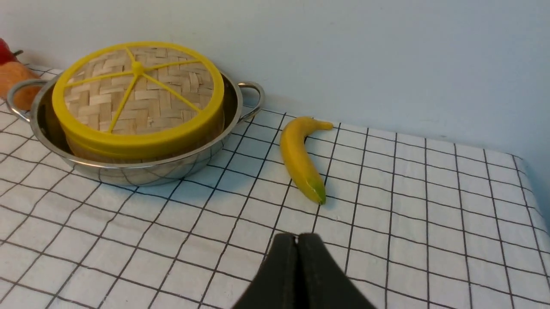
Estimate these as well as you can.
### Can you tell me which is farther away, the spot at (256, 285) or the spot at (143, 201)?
The spot at (143, 201).

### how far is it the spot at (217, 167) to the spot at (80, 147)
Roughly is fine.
~7 in.

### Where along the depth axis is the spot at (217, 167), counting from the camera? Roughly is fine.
~22 in.

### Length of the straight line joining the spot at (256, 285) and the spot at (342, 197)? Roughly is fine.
~18 in.

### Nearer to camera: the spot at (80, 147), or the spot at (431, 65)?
The spot at (80, 147).

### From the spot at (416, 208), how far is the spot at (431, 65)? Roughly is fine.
~8 in.

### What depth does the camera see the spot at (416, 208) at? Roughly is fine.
~21 in.

